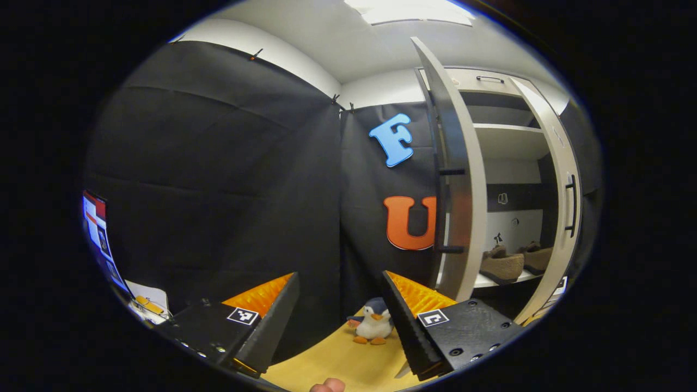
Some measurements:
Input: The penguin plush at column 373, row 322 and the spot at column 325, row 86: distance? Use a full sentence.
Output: The vector from the penguin plush at column 373, row 322 to the spot at column 325, row 86 has a length of 1968 millimetres.
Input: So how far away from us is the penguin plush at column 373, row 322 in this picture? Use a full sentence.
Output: Judging by eye, the penguin plush at column 373, row 322 is 405 millimetres from the camera.
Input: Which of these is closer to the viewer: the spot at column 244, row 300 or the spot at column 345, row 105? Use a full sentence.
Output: In the comparison between the spot at column 244, row 300 and the spot at column 345, row 105, the closer to the camera is the spot at column 244, row 300.
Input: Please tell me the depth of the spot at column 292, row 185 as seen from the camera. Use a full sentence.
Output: Along the camera's viewing axis, the spot at column 292, row 185 is 653 millimetres out.
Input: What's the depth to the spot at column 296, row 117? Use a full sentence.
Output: The camera sees the spot at column 296, row 117 at a depth of 667 millimetres.
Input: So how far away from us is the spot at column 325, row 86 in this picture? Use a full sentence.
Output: The spot at column 325, row 86 sits 1373 millimetres from the camera.
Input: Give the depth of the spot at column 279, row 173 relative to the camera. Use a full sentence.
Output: Along the camera's viewing axis, the spot at column 279, row 173 is 609 millimetres out.
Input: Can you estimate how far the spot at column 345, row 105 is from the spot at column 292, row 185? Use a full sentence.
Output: The spot at column 292, row 185 and the spot at column 345, row 105 are 779 millimetres apart.
